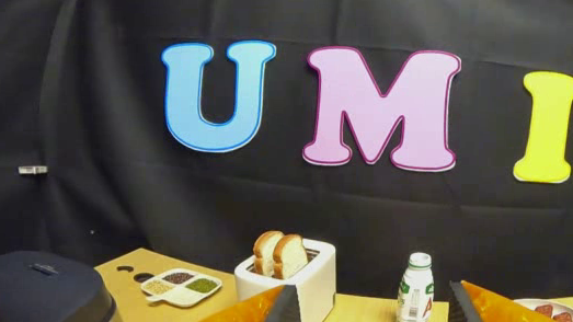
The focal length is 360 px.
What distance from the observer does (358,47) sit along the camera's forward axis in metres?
0.81

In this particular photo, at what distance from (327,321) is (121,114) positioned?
0.83 metres

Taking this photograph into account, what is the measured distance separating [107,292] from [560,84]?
102.9cm

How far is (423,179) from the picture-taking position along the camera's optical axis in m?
0.78

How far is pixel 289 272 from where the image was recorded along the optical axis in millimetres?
580

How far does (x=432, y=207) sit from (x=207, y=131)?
60.2 centimetres

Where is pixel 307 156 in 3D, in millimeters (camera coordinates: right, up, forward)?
(50, 13, 857)

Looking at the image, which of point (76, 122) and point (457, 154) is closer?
point (457, 154)

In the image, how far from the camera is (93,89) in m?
0.99

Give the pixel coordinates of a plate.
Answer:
(558, 309)

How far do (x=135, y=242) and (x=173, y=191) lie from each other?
255mm

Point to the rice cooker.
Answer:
[39,299]

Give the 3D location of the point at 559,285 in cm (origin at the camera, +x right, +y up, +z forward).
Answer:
(70.3, -41.9, 69.1)

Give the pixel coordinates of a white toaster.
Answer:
(290, 276)

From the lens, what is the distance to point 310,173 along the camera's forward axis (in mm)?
857

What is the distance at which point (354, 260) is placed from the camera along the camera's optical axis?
84.6 cm

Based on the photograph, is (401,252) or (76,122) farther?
(76,122)

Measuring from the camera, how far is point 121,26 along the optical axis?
961 millimetres

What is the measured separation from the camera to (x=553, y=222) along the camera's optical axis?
2.260 feet

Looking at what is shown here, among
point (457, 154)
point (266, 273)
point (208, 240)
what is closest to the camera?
point (266, 273)

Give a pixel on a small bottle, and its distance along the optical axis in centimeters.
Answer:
(415, 296), 54.5 centimeters
